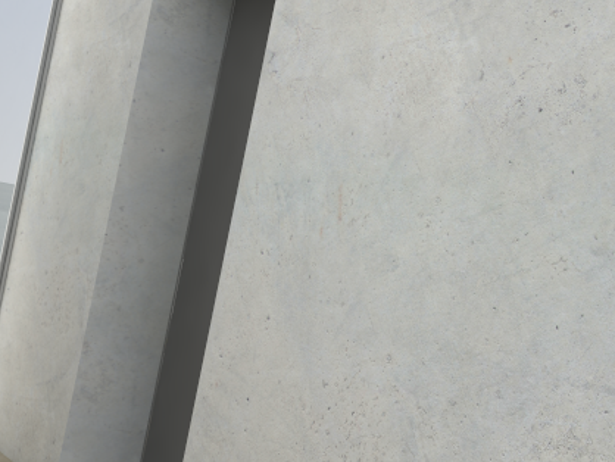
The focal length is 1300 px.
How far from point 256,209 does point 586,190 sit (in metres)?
1.37

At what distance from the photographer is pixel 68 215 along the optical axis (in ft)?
17.4

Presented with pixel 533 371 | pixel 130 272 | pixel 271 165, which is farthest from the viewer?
pixel 130 272

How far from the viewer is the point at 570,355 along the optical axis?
117 inches

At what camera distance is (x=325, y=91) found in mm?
3915

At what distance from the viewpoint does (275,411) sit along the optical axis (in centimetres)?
387

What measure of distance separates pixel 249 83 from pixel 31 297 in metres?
1.36

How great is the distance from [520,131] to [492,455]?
78 cm

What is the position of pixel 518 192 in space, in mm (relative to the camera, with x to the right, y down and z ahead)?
(505, -95, 3188)

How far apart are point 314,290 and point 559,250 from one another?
37.4 inches

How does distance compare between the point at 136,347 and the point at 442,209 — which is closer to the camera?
the point at 442,209

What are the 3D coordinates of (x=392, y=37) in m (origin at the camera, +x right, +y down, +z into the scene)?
(0.24, -0.55, 3.69)

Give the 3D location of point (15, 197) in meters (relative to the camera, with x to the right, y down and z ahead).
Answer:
(-1.30, -0.15, 5.74)

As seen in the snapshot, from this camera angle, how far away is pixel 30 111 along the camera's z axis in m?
5.73

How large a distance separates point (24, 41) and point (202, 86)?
102 cm

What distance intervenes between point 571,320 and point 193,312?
2.29 meters

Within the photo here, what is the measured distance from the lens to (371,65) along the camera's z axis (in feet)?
12.3

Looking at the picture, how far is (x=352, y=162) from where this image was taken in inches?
148

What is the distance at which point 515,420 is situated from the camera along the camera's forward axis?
308cm

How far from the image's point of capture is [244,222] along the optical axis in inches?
164

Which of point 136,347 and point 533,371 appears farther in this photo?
point 136,347

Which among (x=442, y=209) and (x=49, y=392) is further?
(x=49, y=392)

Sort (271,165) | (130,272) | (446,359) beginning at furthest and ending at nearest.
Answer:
(130,272), (271,165), (446,359)
